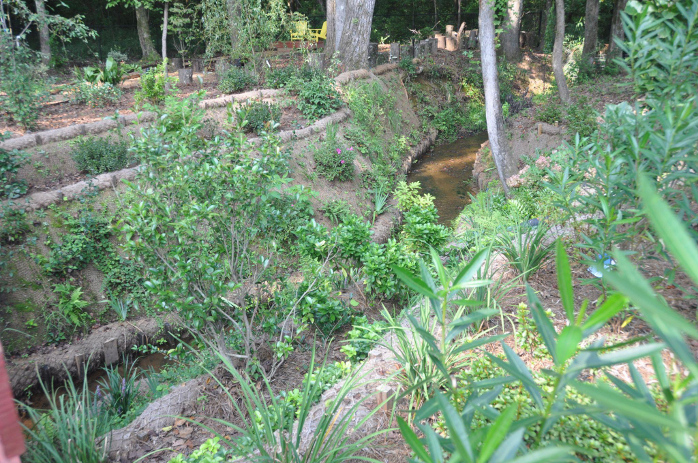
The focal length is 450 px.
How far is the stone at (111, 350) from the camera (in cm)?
496.7
